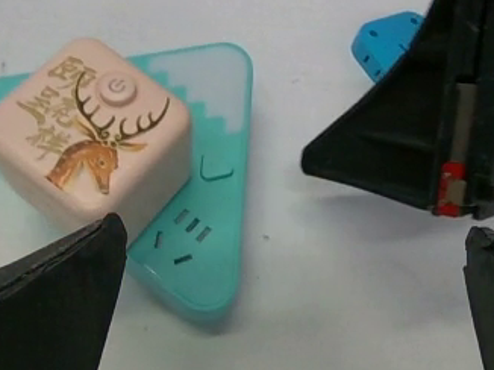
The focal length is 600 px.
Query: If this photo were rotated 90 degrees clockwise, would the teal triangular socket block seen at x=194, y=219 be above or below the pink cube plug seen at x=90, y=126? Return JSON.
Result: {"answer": "below"}
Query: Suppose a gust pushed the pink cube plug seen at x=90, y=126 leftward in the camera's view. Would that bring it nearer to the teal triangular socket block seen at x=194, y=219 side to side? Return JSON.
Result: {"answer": "no"}
